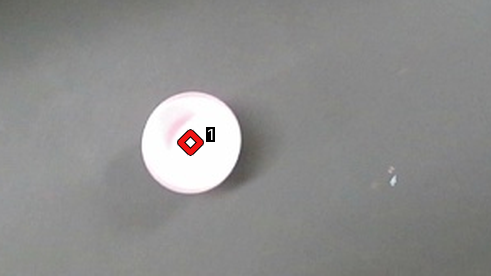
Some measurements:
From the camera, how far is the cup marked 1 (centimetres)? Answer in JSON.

{"estimate_cm": 54.1}

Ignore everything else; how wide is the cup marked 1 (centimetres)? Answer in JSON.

{"estimate_cm": 8.0}

